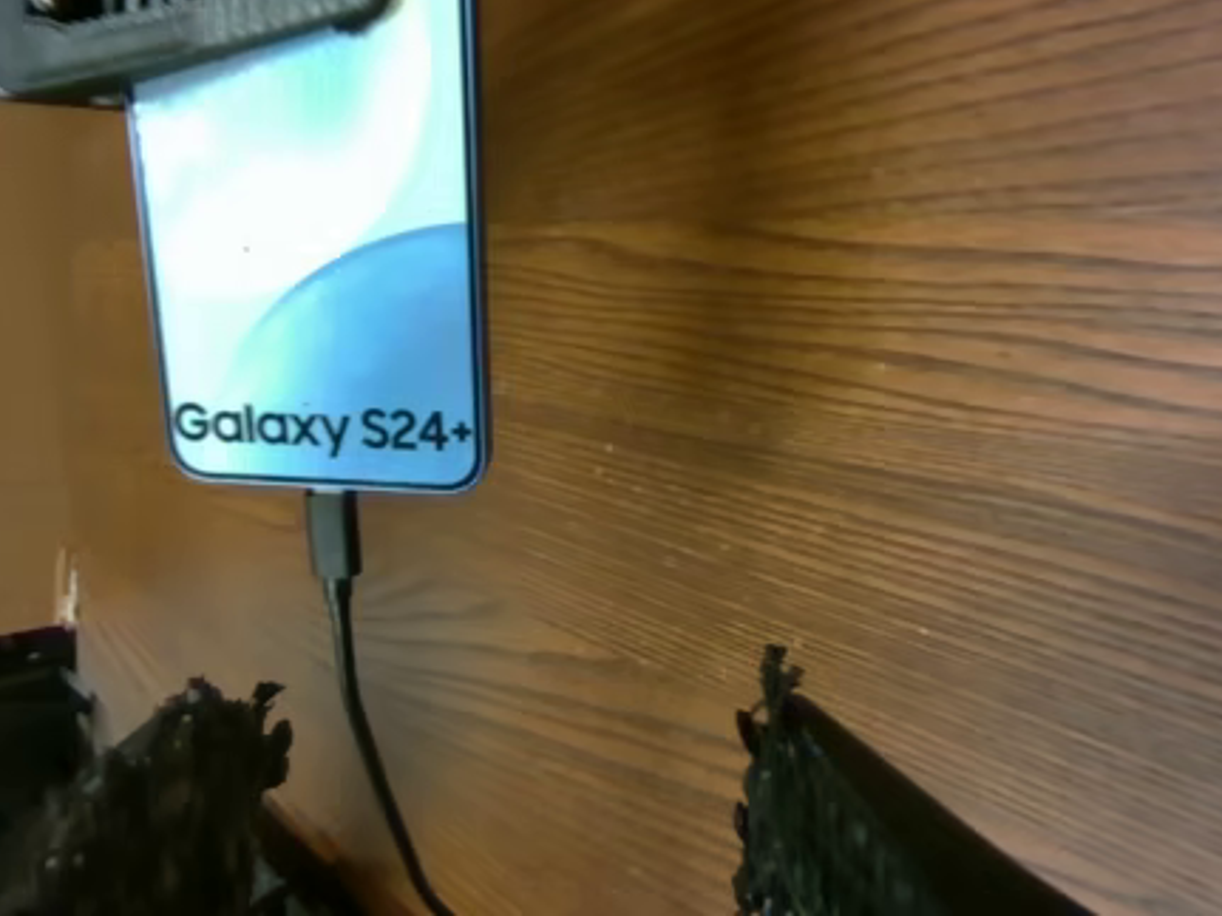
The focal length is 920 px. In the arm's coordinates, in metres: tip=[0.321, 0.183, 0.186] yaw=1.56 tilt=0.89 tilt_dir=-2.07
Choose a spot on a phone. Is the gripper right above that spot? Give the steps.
Phone: pixel (304, 146)
Spot straight below the gripper: (1100, 519)
Error right in the picture ≈ -0.099 m
Error up in the picture ≈ 0.081 m
Picture right, in the arm's axes = (cos(yaw), sin(yaw)) = (cos(1.56), sin(1.56)) = (0.011, 1.000)
Picture up, in the arm's axes = (-sin(yaw), cos(yaw)) = (-1.000, 0.011)
Move = error right · picture right + error up · picture up = -0.099 · (0.011, 1.000) + 0.081 · (-1.000, 0.011) = (-0.082, -0.098) m
Goal = tip + move = (0.321, 0.183) + (-0.082, -0.098) = (0.239, 0.085) m
Length of the move = √((-0.082)² + (-0.098)²) = 0.128 m
Lined up (within 0.02 m)? 0.128 ≥ 0.02, so no
